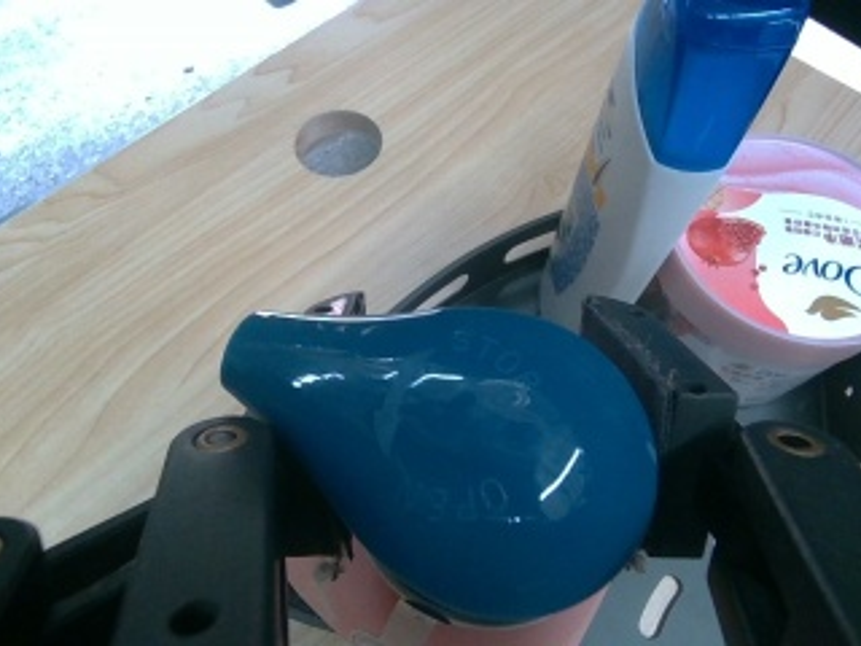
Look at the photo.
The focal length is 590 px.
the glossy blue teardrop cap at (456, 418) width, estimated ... 4.6 cm
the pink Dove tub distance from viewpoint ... 21.0 cm
